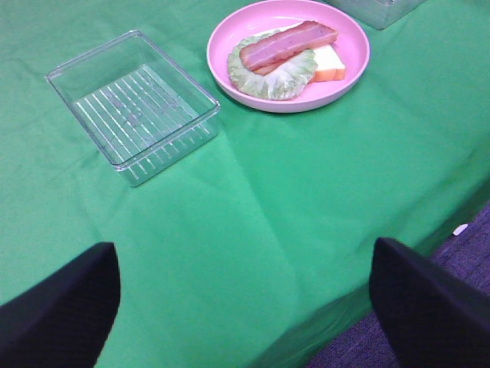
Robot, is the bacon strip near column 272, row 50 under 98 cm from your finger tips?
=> Yes
